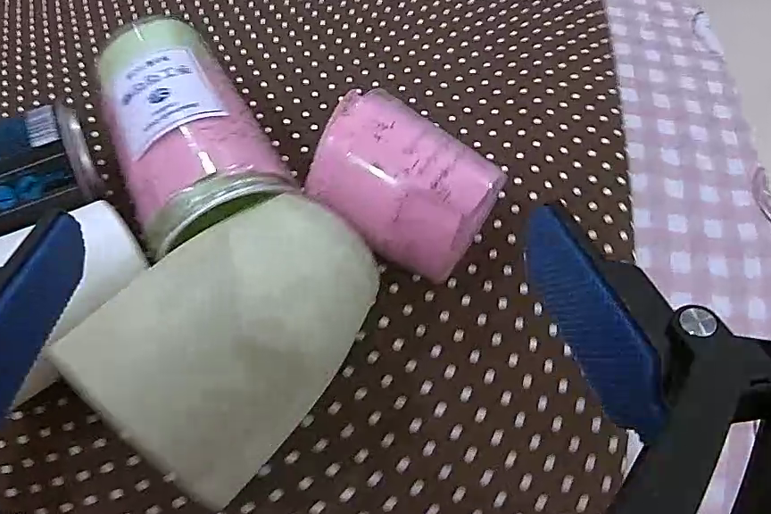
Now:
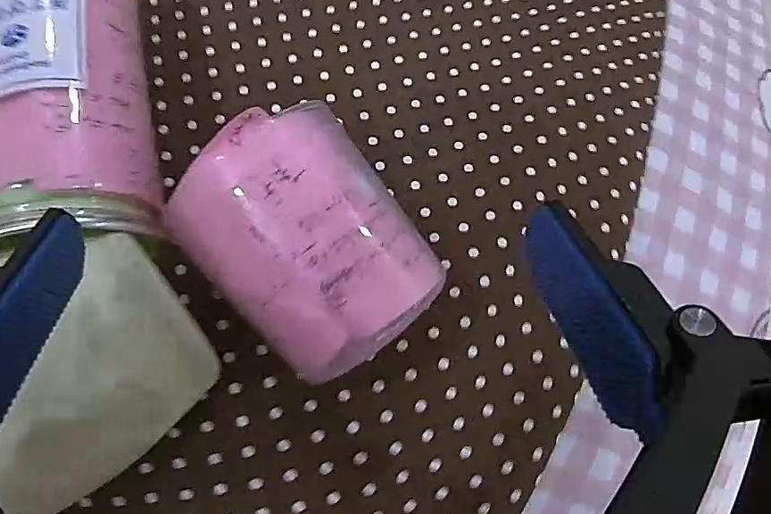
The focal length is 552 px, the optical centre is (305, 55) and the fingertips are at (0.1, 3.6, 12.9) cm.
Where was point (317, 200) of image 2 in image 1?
[409, 135]
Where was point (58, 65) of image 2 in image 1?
[203, 104]
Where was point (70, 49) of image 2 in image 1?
[205, 95]
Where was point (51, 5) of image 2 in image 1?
[179, 72]
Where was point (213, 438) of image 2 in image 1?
[387, 333]
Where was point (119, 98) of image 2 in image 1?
[248, 121]
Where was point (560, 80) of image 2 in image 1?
[537, 79]
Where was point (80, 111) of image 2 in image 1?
[228, 128]
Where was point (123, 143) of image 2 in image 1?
[262, 145]
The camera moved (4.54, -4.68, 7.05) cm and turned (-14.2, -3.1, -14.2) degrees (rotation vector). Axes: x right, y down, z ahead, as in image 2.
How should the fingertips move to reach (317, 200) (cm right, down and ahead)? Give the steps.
In image 1: (409, 135)
Lens distortion: small
Without the rotation = (409, 135) rotated by (14.2, 3.1, 14.2) degrees = (433, 26)
Parallax in y = 26 - 200 = -174 px
Pixels from centre = 26 - 55 = -29 px
Depth = (focal length * move down - pixels from centre * move ahead) / parallax = (552 * (-4.68) - (-29) * 7.05) / (-174) = (-2583.36 - (-204.45)) / (-174) = -2378.91 / (-174) = 13.7 cm
Right of the camera = (x - centre x) * depth / focal length = (317 - 305) * 13.7 / 552 = 0.3 cm
Down from the camera = (y - centre y) * depth / focal length = (200 - 55) * 13.7 / 552 = 3.6 cm
From the fingertips = (right, down, depth) - fingertips = (0.3, 3.6, 13.7) - (0.1, 3.6, 12.9) = (0.2, 0.0, 0.8) cm
Between the fingers? maybe
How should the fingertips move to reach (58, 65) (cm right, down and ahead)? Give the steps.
In image 1: (203, 104)
Lens distortion: too large to triangulate
Depth ≈ 15.1 cm
Right of the camera ≈ -7.3 cm
Down from the camera ≈ 0.3 cm
From the fingertips = (right, down, depth) - fingertips = (-7.3, 0.3, 15.1) - (0.1, 3.6, 12.9) = (-7.4, -3.3, 2.2) cm
Between the fingers? no
